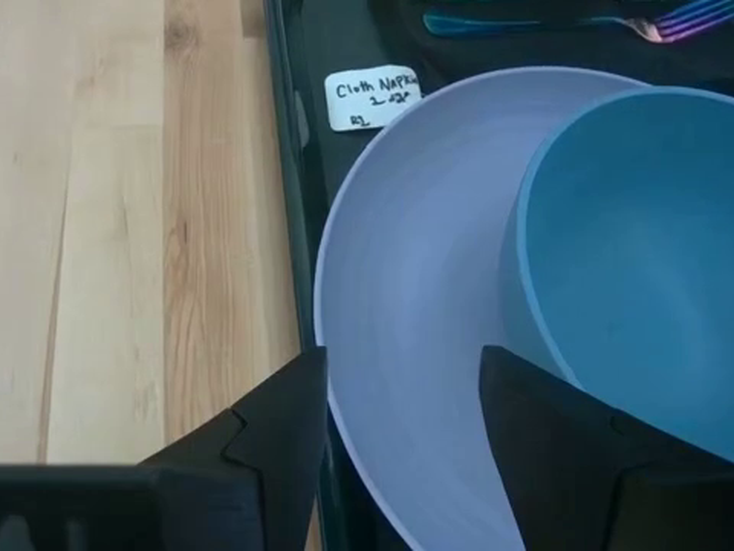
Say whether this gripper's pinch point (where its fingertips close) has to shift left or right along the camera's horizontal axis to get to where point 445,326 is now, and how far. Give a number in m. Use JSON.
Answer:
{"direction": "right", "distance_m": 0.025}

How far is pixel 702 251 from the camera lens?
21.6 cm

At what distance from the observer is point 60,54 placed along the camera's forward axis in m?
0.254

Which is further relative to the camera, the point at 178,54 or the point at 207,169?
the point at 178,54

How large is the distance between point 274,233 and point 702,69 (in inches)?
10.86

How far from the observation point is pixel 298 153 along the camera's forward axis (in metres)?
0.232

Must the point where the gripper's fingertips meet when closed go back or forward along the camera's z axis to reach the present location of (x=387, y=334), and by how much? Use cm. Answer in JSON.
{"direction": "forward", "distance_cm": 9.6}

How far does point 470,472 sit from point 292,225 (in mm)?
122

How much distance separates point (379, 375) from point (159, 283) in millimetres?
104

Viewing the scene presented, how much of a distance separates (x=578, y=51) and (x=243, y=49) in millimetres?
196

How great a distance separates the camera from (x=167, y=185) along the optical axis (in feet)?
0.764

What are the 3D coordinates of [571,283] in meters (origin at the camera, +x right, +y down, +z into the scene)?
(0.089, 0.004, 0.218)

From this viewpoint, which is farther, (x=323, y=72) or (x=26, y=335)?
(x=323, y=72)

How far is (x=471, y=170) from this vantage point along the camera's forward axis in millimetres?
240

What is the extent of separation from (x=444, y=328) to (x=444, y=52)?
0.538 feet

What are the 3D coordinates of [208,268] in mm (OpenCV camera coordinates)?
(-71, -3, 220)

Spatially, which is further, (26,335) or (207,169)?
(207,169)

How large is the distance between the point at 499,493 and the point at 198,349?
0.133 meters

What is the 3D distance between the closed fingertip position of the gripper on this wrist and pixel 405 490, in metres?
0.086

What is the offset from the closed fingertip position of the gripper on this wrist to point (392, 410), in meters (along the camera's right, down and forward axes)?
(0.001, 0.033, 0.082)

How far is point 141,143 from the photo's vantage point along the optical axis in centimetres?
24.0

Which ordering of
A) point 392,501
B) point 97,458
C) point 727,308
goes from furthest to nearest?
1. point 727,308
2. point 97,458
3. point 392,501

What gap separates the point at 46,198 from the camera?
22.2cm

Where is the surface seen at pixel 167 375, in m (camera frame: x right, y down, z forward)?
(-0.081, 0.041, 0.200)

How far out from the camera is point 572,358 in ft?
0.686

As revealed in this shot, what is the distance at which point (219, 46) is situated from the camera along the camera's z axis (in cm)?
27.0

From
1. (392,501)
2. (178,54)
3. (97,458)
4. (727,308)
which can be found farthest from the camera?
(178,54)
